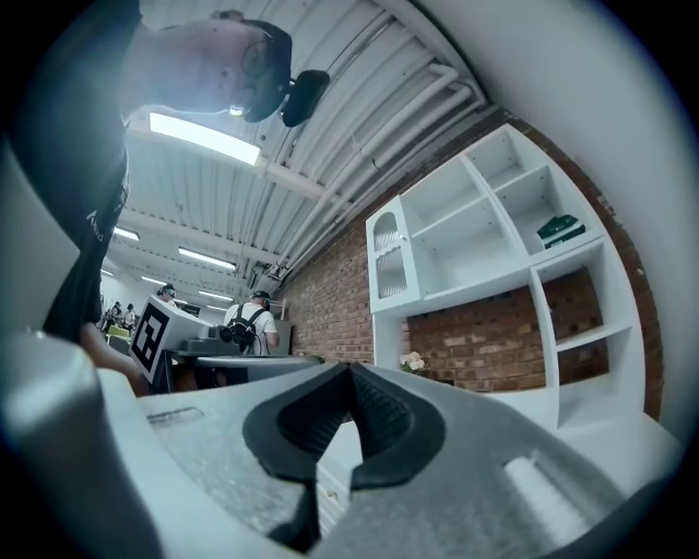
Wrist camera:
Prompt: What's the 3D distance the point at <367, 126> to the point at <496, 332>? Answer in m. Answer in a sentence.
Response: The straight-line distance between the point at <367, 126> and the point at <496, 332> is 1.99 meters.

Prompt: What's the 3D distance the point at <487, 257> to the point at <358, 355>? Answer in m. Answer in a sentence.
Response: The straight-line distance between the point at <487, 257> and the point at <358, 355> is 1.20 meters.

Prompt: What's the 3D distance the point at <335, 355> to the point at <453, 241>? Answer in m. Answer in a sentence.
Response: The straight-line distance between the point at <335, 355> and the point at <453, 241> is 1.48 meters.

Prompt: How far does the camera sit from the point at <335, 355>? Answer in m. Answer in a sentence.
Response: In this image, the depth of the point at <335, 355> is roughly 1.63 meters.

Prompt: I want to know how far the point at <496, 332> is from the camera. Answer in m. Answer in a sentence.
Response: The camera is separated from the point at <496, 332> by 0.63 meters.

